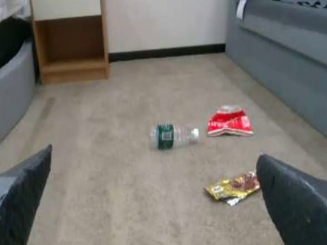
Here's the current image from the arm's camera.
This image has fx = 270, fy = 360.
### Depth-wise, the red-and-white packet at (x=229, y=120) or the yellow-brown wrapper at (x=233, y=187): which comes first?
yellow-brown wrapper

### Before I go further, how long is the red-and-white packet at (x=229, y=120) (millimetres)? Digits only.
156

